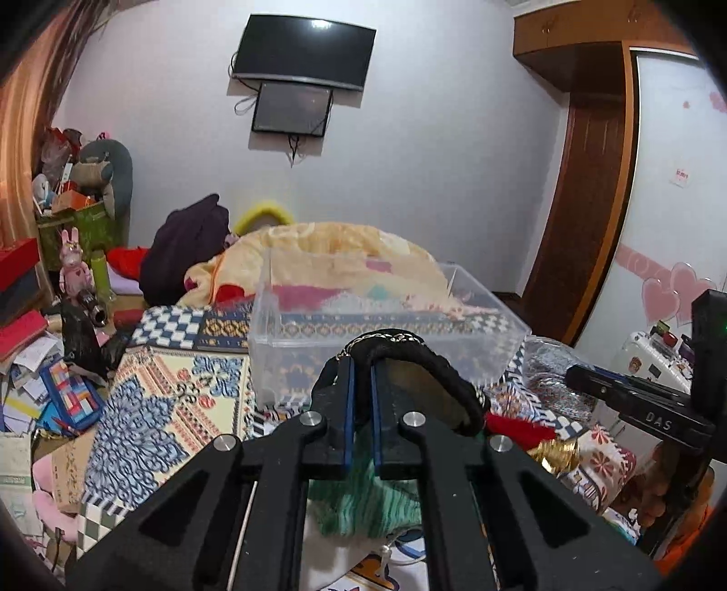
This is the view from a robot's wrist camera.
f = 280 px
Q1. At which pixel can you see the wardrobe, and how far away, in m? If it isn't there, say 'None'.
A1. (x=591, y=182), 1.5 m

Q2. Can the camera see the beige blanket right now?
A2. Yes

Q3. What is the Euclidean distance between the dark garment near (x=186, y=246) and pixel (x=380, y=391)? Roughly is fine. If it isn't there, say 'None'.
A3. 0.8 m

